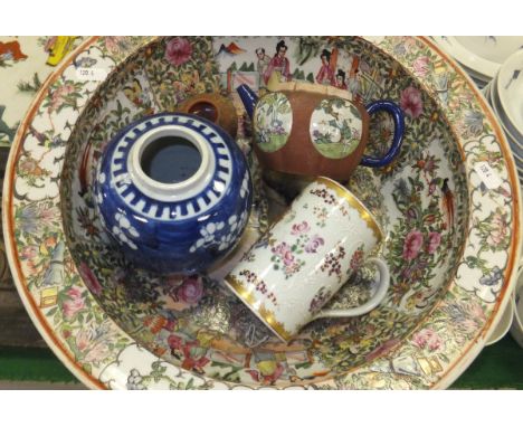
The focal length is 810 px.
### From this photo, how wide is the porcelain mug?
Options: 0.856 m | 0.098 m | 0.416 m | 0.202 m
0.098 m

### From this photo, how wide is the blue and white ginger jar?
Options: 0.122 m | 0.069 m
0.122 m

### From this photo, how wide is the mug handle at pixel (367, 304)?
Options: 0.041 m | 0.064 m
0.041 m

### Give me the range from the camera to the porcelain mug.
Options: 0.621 m | 0.946 m
0.621 m

